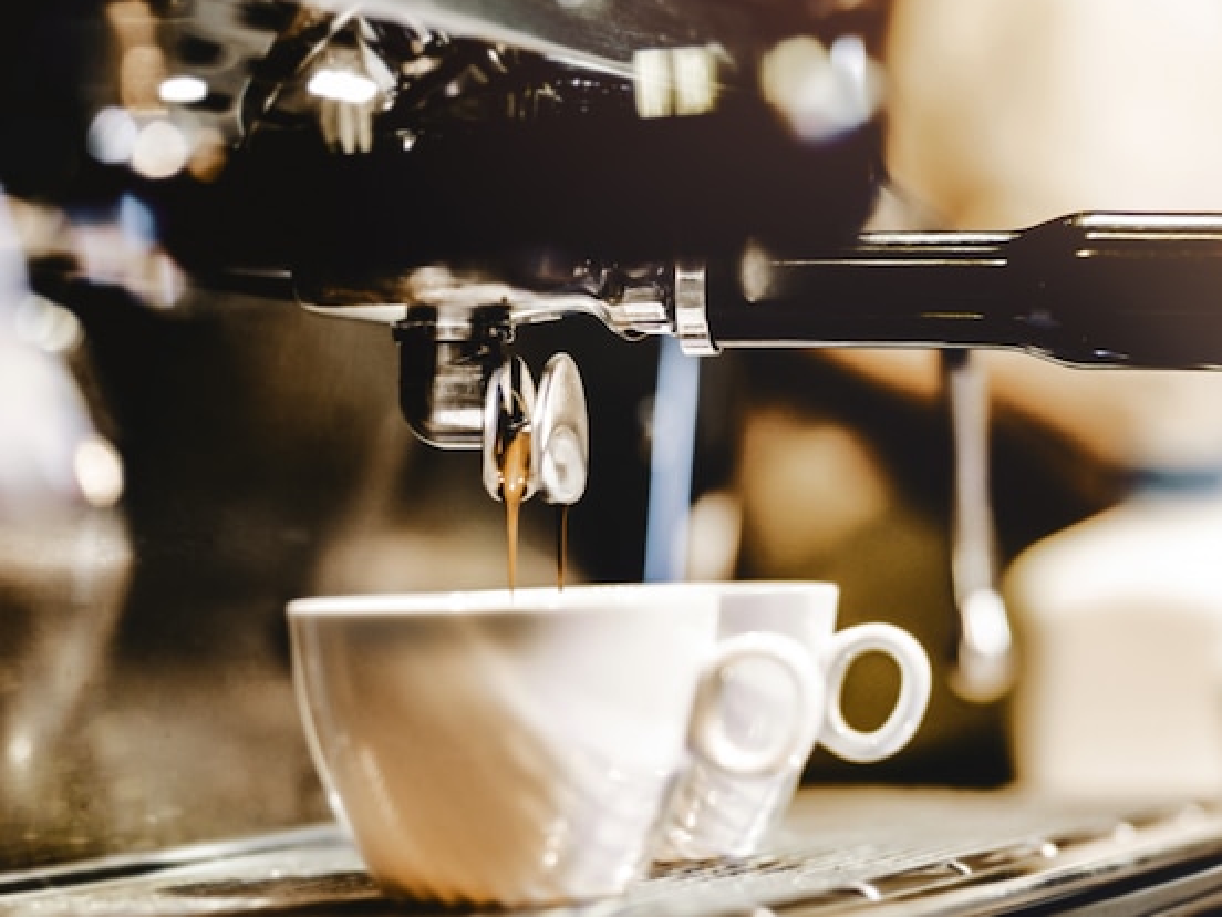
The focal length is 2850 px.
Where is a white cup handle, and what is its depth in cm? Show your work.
Position in the image: (904, 701)
Edges: (862, 760), (888, 623)
Apparent size = √((888 − 862)² + (760 − 623)²) = 139 px
Real size ≈ 3.2 cm
Depth = focal length × real size ÷ apparent size = 2850 × 3.2 ÷ 139 = 65.6 cm
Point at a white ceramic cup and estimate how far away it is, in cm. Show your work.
Position in the image: (527, 732)
Edges: (311, 749), (820, 701)
Apparent size = √((820 − 311)² + (749 − 701)²) = 511 px
Real size ≈ 10.1 cm
Depth = focal length × real size ÷ apparent size = 2850 × 10.1 ÷ 511 = 56.3 cm
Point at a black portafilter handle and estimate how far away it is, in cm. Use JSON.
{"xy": [1030, 293], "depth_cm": 56.6}
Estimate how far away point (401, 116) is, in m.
0.620
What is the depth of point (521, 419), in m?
0.623
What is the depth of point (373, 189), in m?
0.609
